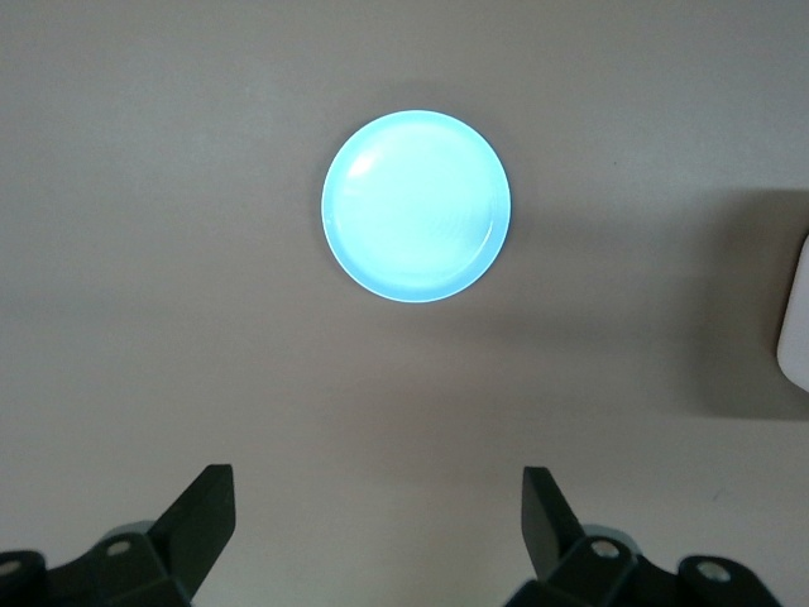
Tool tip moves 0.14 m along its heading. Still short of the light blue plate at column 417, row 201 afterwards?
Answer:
yes
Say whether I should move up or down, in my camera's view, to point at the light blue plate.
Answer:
Go up.
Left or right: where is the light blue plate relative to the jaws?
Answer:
Right, I think.
